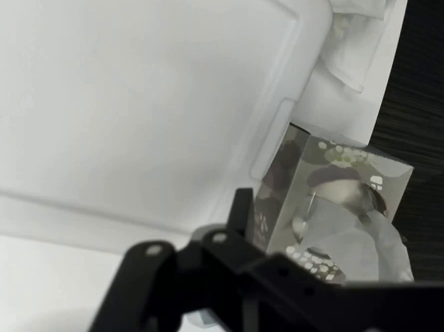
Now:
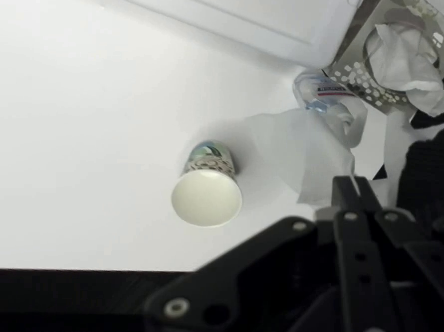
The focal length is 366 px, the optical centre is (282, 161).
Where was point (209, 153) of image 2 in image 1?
out of view
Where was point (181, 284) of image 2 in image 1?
on the gripper
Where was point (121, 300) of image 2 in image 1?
out of view
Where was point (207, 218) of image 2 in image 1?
out of view
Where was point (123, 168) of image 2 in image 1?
out of view
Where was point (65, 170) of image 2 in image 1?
out of view
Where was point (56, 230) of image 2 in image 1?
out of view
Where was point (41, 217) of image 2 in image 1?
out of view
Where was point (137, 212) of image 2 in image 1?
out of view
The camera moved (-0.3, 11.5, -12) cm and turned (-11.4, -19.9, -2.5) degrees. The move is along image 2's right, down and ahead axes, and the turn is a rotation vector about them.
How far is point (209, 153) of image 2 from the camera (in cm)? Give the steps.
Same point in image 1: out of view, so can't triangulate
Estimated depth: about 49.4 cm
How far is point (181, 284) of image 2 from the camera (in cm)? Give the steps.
Same point in image 1: it moves with the camera, so can't triangulate
Estimated depth: about 9.4 cm
